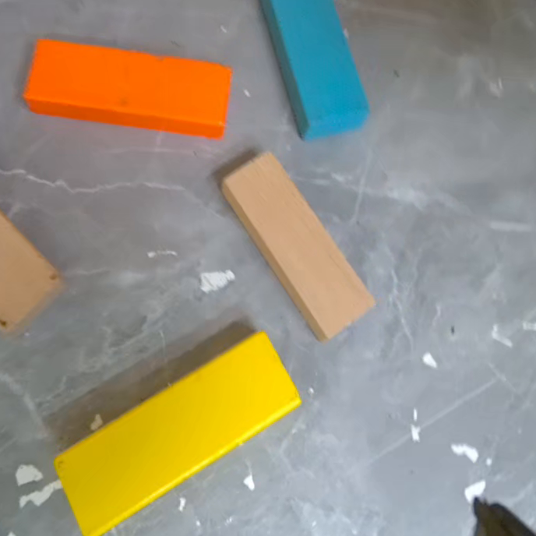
Query: What is the true length of the yellow block at (119, 470), not its size in pixels?
Result: 9.0 cm
Query: please estimate depth for the blue block at (316, 64)
Result: 23.7 cm
Query: The orange block at (88, 83), length end to end?
Result: 8.8 cm
Query: Depth to the orange block at (88, 83), please.
Result: 23.0 cm
Query: Kindly provide the distance between the blue block at (316, 64) and the orange block at (88, 83).
Result: 10.2 cm
Query: Check whether the orange block at (88, 83) measures more than 6 cm from side to side. Yes or no?
Result: no
